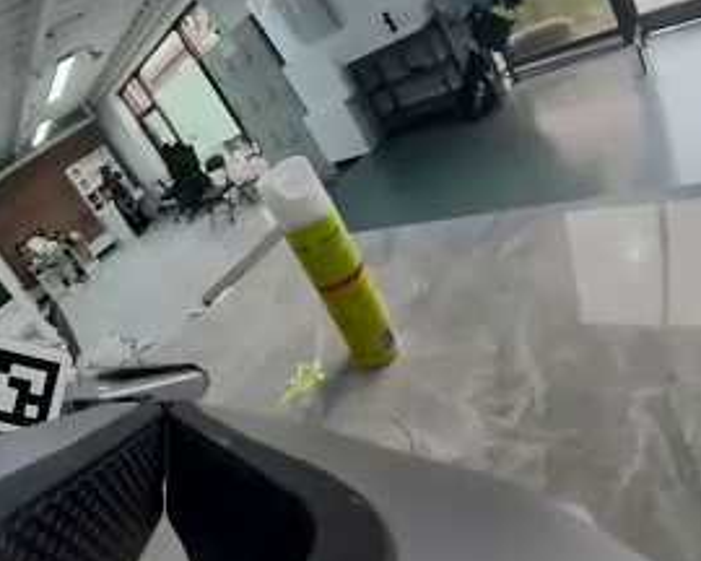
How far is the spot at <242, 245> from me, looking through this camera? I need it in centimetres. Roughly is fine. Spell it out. Three hundred sixty-eight centimetres
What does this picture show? A tilted view from a gripper shows a yellow-green can with a white cap standing on a grey marbled surface, with a large room behind it.
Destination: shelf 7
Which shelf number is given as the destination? The destination is shelf 7.
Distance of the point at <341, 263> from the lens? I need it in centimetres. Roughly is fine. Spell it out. Thirty-nine centimetres
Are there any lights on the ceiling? Yes, there are.
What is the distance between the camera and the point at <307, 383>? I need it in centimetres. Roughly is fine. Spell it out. Forty-eight centimetres
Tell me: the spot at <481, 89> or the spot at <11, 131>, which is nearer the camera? The spot at <481, 89>
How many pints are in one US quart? Two pints
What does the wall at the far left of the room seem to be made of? Reddish-brown brick
